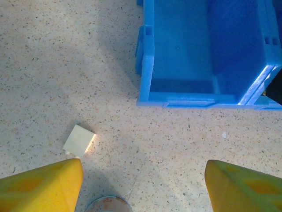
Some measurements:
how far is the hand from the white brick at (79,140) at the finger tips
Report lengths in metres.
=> approximately 0.177 m
